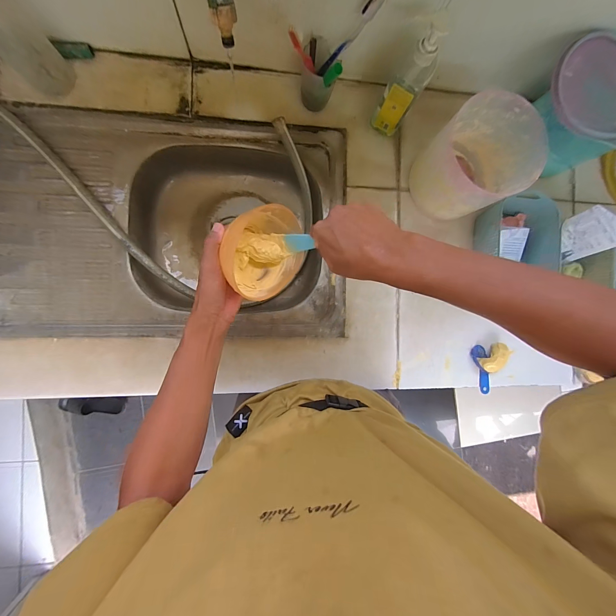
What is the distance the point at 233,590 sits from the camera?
0.183 metres

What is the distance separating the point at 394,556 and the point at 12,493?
1.556 meters

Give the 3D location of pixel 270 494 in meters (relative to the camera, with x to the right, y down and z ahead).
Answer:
(-0.032, 0.159, 0.251)

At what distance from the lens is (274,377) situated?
1.795 feet

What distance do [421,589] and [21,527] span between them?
1587 mm

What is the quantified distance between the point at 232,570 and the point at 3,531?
4.980ft

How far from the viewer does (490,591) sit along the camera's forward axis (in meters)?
0.159

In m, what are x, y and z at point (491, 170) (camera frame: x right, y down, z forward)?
(0.351, -0.262, 0.559)

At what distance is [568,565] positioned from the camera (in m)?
0.165

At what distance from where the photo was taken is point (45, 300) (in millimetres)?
506

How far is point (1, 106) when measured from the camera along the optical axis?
0.481 m

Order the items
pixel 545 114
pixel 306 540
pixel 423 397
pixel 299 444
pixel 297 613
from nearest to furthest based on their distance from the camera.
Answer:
pixel 297 613 → pixel 306 540 → pixel 299 444 → pixel 545 114 → pixel 423 397

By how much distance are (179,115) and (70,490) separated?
1.536 m

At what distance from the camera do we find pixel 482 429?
1.441m

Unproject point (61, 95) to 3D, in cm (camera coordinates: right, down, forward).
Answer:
(-41.6, -35.9, 49.5)

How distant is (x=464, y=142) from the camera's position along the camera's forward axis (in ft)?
1.848

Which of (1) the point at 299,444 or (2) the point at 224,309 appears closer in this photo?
(1) the point at 299,444

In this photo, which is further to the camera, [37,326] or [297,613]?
[37,326]

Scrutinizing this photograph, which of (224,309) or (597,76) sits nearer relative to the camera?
(224,309)

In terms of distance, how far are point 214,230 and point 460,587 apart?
377 mm

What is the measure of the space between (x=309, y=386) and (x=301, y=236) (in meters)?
0.233

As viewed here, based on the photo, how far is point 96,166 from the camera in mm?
514

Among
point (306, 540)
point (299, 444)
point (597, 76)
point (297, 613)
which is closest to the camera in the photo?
point (297, 613)
